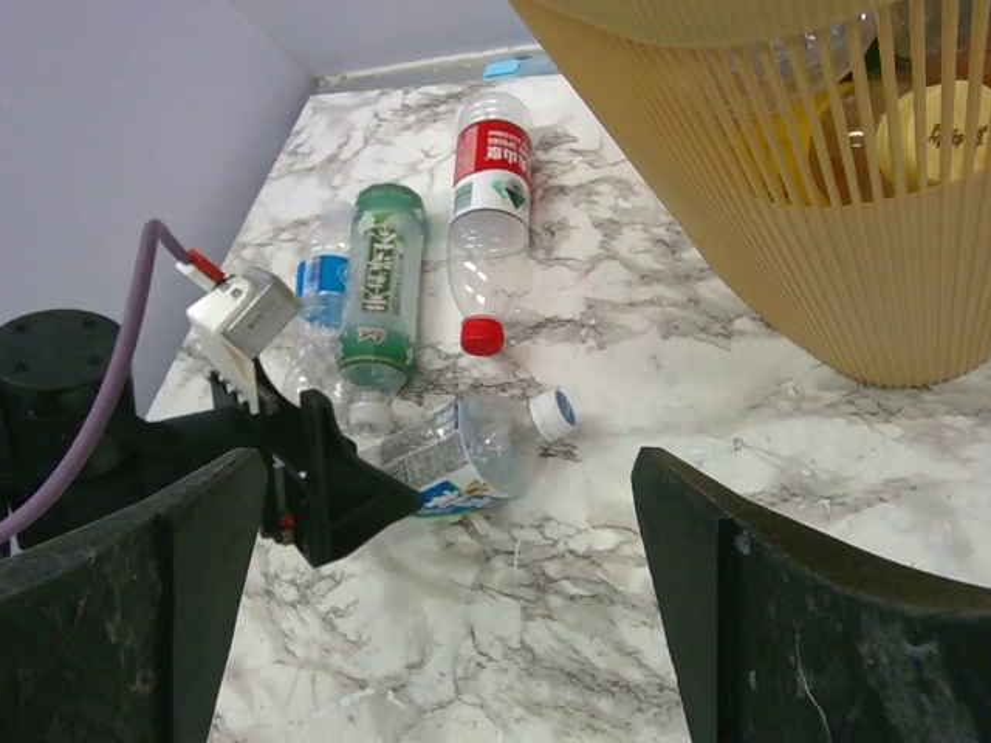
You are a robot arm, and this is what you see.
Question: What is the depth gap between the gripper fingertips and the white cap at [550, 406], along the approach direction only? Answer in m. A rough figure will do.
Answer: 0.18 meters

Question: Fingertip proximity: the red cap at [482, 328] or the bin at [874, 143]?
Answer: the bin

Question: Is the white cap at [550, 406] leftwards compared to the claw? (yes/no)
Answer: no

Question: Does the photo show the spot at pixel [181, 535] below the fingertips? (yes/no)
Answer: yes

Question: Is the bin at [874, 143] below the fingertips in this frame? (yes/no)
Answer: no

